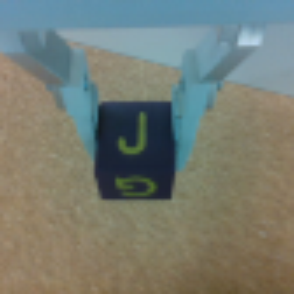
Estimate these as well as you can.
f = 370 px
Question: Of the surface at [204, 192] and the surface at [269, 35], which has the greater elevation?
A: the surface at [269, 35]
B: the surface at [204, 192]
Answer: A: the surface at [269, 35]

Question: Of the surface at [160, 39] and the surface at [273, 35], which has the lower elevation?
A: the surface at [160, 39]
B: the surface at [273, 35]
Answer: A: the surface at [160, 39]

